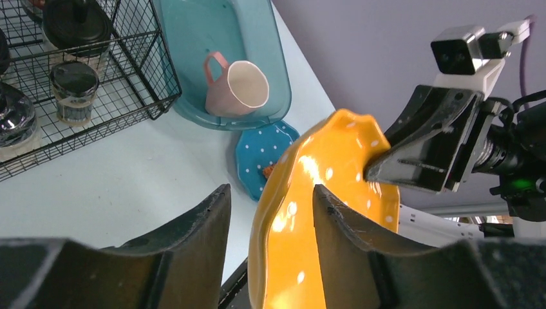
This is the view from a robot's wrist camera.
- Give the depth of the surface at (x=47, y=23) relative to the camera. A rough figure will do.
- 28 centimetres
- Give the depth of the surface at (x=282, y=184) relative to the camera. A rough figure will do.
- 15 centimetres
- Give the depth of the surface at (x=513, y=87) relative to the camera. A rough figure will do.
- 54 centimetres
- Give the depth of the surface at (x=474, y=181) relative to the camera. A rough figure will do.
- 72 centimetres
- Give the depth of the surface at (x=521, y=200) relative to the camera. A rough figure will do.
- 31 centimetres
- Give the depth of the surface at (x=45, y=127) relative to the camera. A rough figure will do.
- 36 centimetres
